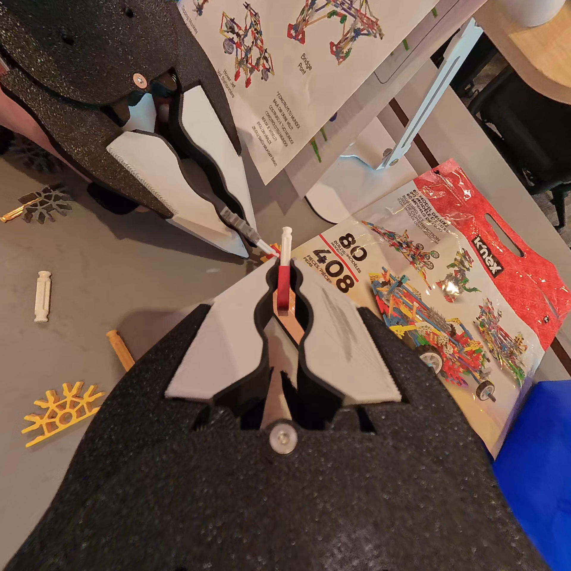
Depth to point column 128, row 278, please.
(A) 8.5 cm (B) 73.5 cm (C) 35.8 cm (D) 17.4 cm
D
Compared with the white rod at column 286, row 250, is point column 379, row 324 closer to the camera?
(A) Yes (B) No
A
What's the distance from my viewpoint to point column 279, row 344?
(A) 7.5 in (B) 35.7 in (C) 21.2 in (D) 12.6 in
A
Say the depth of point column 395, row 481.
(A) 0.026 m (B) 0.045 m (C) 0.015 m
B
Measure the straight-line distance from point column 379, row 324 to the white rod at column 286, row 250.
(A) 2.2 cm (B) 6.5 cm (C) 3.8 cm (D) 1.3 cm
B
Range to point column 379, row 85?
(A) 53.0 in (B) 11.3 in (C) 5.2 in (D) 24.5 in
C
